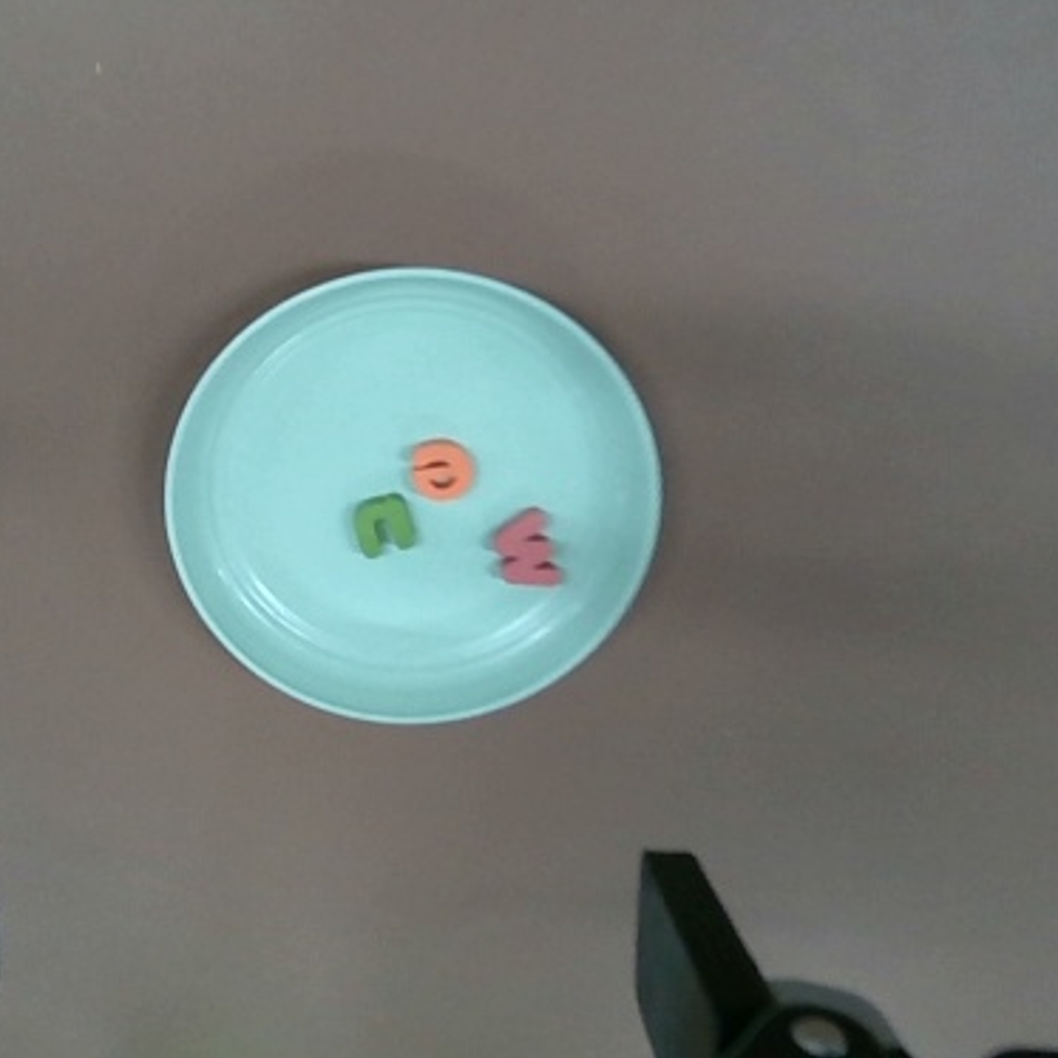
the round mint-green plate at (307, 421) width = 7.8 inches
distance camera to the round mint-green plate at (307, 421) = 17.6 inches
